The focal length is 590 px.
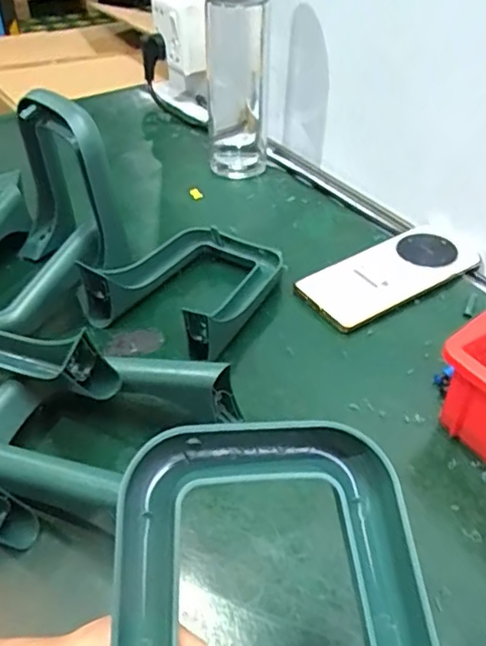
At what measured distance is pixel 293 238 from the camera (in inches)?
24.00

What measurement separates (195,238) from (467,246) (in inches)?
10.05

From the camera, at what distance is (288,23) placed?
26.34 inches

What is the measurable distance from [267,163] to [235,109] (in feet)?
0.248

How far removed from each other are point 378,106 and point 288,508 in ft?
1.475

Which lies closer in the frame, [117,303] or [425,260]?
[117,303]

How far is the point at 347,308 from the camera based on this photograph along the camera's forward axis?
513 mm

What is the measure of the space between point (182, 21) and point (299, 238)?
398 millimetres

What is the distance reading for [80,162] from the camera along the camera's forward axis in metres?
0.494

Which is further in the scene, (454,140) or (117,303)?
(454,140)

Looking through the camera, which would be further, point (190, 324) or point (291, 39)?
point (291, 39)

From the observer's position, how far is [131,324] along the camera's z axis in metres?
0.510

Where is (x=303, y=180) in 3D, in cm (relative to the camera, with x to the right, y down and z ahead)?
(7.0, -16.7, 70.4)

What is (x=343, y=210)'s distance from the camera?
0.649 m

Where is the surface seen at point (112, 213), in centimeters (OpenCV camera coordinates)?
(-11.4, -9.5, 51.9)

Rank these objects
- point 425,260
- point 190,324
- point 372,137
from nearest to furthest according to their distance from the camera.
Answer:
1. point 190,324
2. point 425,260
3. point 372,137

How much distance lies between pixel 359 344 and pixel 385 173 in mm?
238

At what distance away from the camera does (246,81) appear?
700mm

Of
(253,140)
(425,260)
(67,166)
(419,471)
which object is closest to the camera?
(419,471)

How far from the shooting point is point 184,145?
785 mm

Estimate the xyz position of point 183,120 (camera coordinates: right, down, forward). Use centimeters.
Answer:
(-8.4, -28.5, 84.9)

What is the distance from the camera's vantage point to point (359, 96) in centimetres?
65.0

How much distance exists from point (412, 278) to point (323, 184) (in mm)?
213
